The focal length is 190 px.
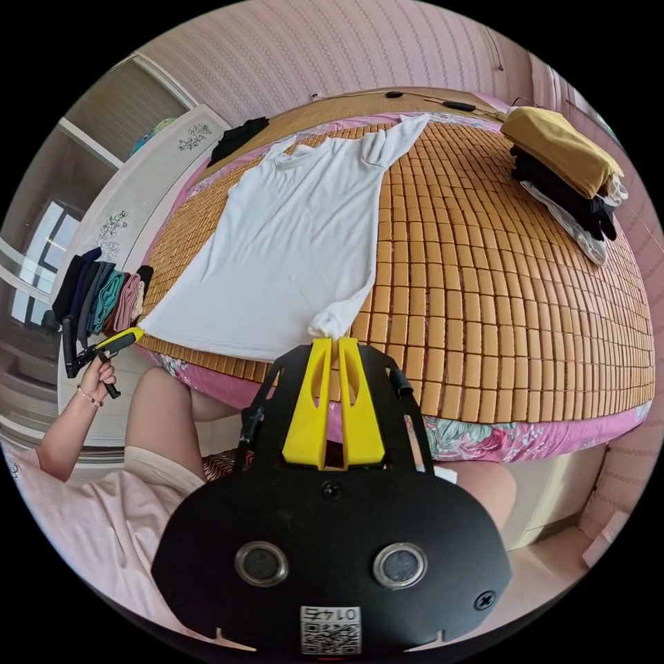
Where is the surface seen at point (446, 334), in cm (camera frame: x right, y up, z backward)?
(13.6, 0.6, -21.2)

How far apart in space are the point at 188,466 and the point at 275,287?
39.4 centimetres

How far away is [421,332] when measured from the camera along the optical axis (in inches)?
8.70

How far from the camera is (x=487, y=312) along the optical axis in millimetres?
198

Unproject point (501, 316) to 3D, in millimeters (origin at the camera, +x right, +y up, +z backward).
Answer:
(213, 28, -190)

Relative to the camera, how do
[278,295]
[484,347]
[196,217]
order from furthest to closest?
1. [196,217]
2. [278,295]
3. [484,347]

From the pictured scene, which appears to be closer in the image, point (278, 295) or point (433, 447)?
point (433, 447)

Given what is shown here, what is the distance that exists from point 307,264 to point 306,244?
4.5 centimetres

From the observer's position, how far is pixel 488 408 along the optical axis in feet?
0.568

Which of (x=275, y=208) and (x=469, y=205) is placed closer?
(x=469, y=205)

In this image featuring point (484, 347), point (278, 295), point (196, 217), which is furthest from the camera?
point (196, 217)

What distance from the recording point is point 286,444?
61mm

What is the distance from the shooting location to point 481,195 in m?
0.234

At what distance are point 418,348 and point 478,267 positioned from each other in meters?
0.148

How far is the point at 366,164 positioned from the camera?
32.4cm

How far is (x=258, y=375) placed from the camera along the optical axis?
0.927 feet

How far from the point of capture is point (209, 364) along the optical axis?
32.5 centimetres

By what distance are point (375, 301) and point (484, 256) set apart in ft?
0.580

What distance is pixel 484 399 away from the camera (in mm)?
178

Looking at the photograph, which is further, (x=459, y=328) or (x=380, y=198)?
(x=380, y=198)

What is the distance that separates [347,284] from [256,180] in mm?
483

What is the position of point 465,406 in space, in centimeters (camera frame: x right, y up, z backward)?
(15.0, -7.7, -18.4)

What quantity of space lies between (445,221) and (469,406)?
0.879 ft
